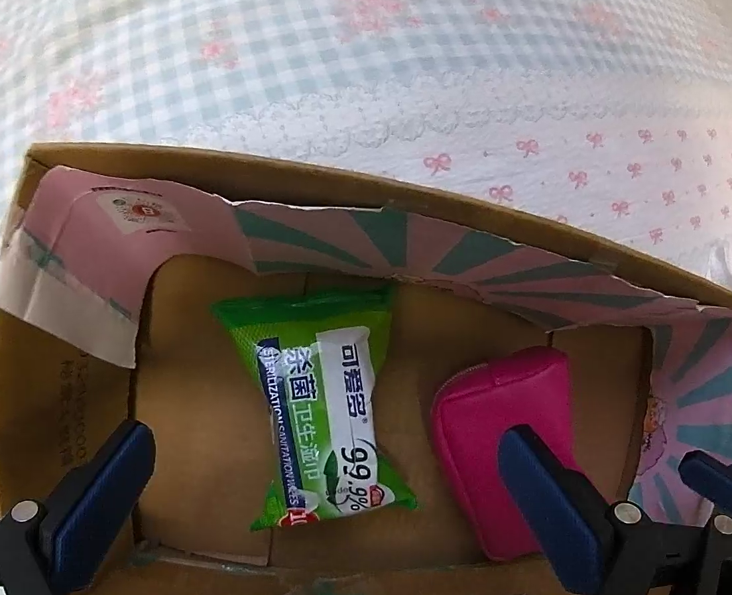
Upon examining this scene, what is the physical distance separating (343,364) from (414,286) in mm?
56

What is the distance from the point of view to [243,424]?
170mm

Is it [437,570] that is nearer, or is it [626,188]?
[437,570]

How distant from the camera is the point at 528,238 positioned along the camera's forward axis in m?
0.11

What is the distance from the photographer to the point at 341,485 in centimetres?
15.1

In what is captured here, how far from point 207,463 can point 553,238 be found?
16.6 cm

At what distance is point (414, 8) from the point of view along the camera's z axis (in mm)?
218

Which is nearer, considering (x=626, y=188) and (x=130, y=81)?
(x=130, y=81)

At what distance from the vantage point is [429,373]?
0.626 feet

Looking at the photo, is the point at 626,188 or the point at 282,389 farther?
the point at 626,188

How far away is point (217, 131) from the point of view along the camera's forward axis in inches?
6.99

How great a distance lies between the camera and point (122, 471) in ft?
0.27

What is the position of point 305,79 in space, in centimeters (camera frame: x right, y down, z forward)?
(-2.9, -11.5, 19.2)

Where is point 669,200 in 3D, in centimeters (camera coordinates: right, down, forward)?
(24.1, -7.9, 25.0)

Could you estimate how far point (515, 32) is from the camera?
23.9cm

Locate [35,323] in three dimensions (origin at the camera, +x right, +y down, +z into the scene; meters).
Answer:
(-0.106, 0.007, 0.100)

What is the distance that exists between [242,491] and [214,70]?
0.21 meters

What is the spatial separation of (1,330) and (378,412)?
0.516 ft

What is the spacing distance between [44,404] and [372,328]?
131 millimetres

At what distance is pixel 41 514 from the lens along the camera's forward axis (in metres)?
0.06

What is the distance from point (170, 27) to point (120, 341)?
0.587 ft
